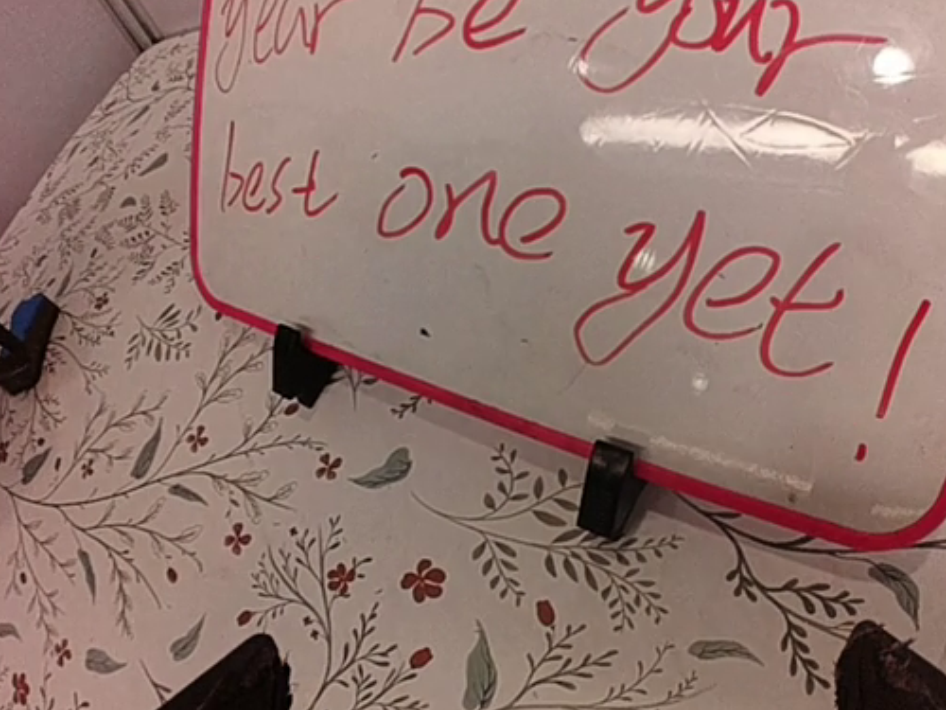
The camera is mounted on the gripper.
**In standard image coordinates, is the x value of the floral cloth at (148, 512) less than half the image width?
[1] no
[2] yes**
2

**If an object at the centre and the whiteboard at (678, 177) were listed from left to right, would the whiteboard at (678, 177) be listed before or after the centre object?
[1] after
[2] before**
1

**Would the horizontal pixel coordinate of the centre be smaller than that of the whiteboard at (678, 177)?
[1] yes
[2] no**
1

